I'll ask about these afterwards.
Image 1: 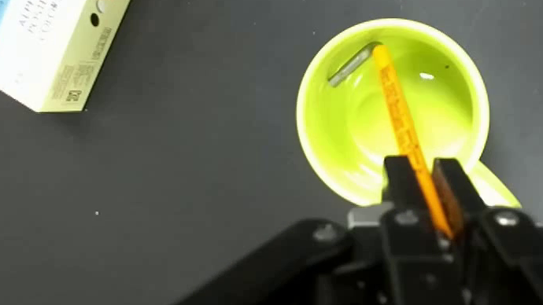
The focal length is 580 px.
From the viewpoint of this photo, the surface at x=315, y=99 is 274 mm away.
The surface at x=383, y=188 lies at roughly 156 mm from the camera.
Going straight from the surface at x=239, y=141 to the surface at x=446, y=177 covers 238 mm.
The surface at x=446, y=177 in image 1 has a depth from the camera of 153 mm.
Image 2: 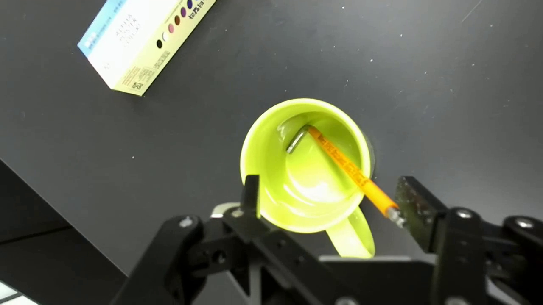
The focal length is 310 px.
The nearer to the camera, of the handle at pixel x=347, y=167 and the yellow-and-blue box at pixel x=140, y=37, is the handle.
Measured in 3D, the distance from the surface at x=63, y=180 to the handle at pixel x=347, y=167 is 387 mm.
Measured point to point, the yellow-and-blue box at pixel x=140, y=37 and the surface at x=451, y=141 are 302 mm apart.
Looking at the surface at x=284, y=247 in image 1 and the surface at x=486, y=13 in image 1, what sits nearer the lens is the surface at x=284, y=247 in image 1.
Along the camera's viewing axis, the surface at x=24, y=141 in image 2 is 433 mm out.
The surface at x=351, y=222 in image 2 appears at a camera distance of 213 mm.
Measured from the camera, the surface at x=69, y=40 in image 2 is 401 mm away.
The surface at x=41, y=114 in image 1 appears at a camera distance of 427 mm.
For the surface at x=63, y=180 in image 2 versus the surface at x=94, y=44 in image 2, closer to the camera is the surface at x=94, y=44 in image 2.
